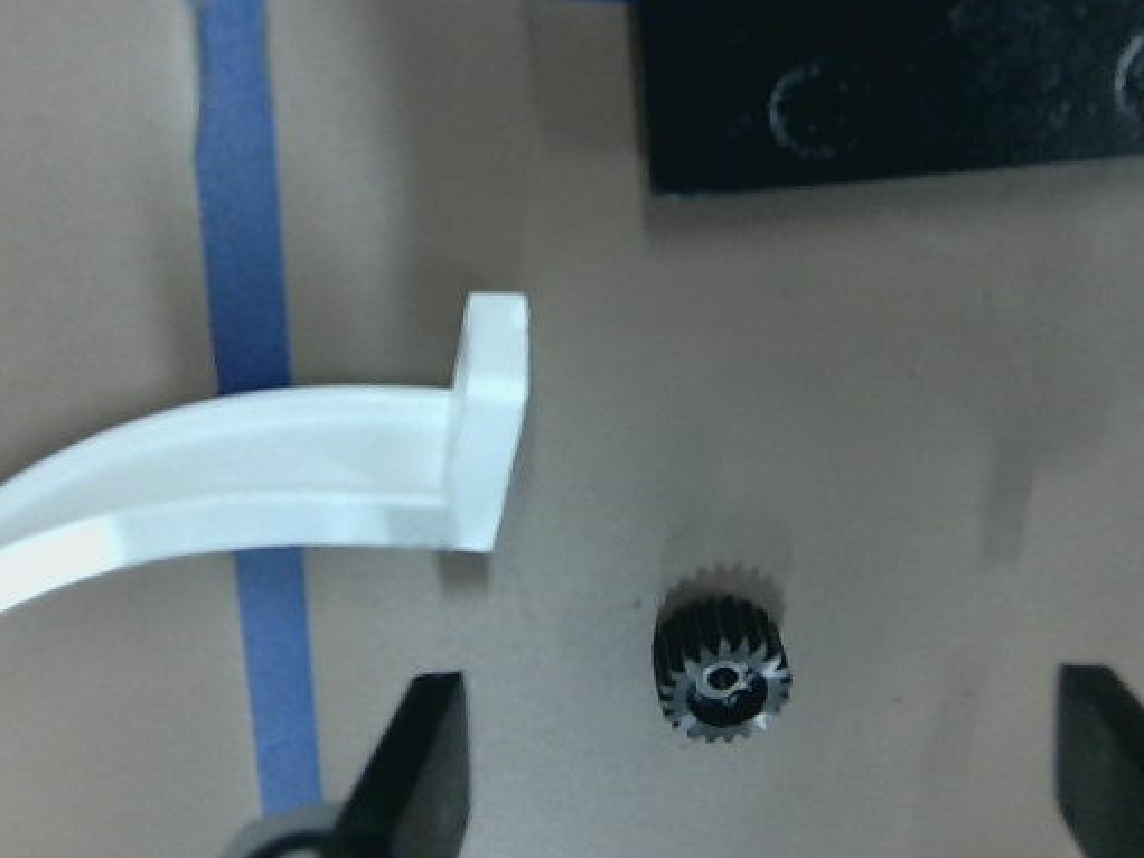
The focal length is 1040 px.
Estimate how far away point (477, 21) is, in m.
0.128
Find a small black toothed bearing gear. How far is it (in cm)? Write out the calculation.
Location: (721, 668)
Endpoints: (703, 601), (737, 735)
Size in pixels = √((737 - 703)² + (735 - 601)²) = 138 px
Physical size ≈ 2.3 cm
Distance = focal length × physical size / size in pixels = 1040 × 2.3 / 138 = 17.3 cm
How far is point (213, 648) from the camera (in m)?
0.162
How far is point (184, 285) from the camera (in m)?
0.138
